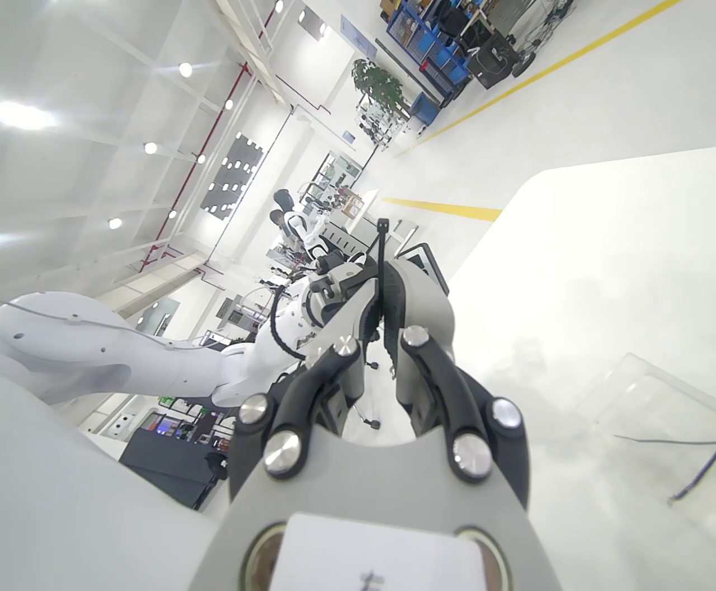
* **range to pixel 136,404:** 4.46 m
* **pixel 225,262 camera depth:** 6.69 m
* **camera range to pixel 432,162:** 3.67 m
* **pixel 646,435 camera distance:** 0.24 m
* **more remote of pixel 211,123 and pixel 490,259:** pixel 211,123
